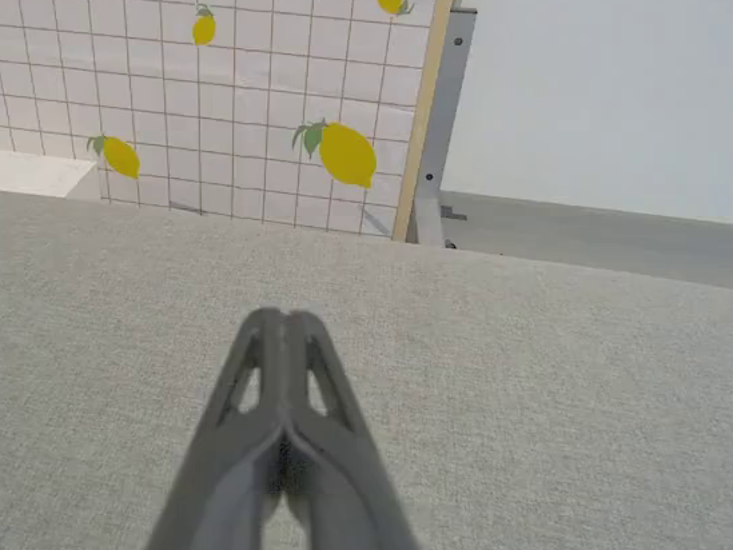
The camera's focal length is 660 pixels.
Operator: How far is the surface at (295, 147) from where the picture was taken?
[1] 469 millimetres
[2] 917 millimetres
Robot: 2
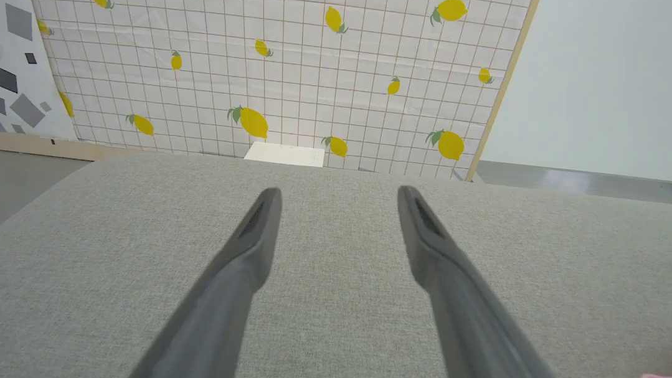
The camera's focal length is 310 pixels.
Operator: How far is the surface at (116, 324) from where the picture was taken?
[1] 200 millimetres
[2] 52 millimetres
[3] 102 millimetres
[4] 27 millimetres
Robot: 1
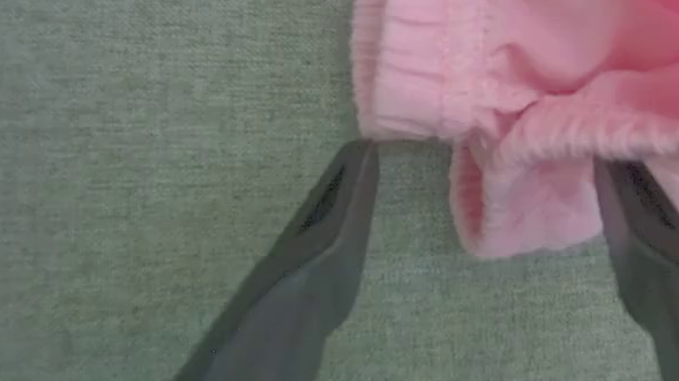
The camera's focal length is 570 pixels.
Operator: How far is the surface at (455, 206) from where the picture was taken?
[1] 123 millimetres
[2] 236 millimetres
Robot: 1
